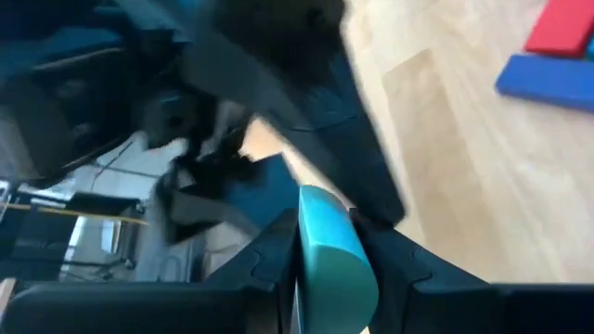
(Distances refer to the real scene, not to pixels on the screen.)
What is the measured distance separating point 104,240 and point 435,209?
305.5cm

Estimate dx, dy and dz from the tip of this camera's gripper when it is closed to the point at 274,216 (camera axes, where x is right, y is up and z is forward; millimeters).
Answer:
(-22, -2, 28)

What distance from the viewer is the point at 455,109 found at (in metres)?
0.240

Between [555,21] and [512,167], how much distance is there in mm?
97

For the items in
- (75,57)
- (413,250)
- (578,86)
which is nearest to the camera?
(413,250)

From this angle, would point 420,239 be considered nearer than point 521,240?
No

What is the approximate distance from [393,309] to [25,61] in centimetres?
11.9

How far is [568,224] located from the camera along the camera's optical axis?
0.563ft

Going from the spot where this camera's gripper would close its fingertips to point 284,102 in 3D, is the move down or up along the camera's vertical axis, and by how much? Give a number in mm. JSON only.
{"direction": "up", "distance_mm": 40}

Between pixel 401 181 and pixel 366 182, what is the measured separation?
0.555 ft

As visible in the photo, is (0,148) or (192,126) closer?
(0,148)

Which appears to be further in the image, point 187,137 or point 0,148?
point 187,137

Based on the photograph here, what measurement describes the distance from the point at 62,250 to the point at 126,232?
50.8cm

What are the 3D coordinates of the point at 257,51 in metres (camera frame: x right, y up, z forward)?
(-0.013, 0.036, 0.092)

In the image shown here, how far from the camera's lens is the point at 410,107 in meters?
0.269

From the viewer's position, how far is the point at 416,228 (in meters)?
0.232

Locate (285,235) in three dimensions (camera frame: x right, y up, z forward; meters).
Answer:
(-0.004, -0.017, 0.079)

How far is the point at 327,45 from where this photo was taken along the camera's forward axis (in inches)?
4.31

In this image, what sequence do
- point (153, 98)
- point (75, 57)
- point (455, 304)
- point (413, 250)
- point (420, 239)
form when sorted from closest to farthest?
1. point (455, 304)
2. point (413, 250)
3. point (75, 57)
4. point (153, 98)
5. point (420, 239)

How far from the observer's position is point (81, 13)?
4.07 inches

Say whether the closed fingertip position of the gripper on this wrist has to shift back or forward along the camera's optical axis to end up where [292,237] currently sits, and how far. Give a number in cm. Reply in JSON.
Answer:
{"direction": "back", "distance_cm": 3.2}

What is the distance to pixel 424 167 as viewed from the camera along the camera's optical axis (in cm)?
24.3

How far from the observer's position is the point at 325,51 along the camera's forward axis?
0.110 metres

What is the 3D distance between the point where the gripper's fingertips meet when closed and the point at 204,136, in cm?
7.5

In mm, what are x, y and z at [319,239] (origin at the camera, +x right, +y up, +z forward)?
(5, -18, 75)

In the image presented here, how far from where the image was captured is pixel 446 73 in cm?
25.5

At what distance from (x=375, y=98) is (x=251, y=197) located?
204 millimetres
